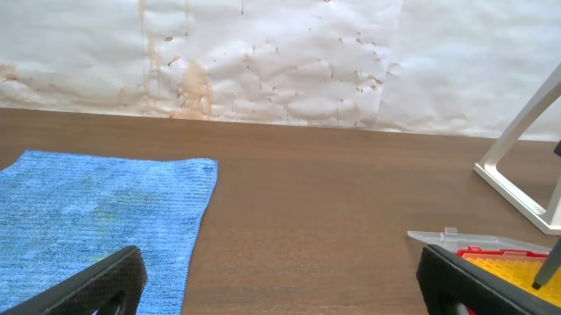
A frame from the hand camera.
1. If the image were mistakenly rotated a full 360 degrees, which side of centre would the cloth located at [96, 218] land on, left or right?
Left
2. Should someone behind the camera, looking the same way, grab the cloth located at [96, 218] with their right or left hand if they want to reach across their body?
Right
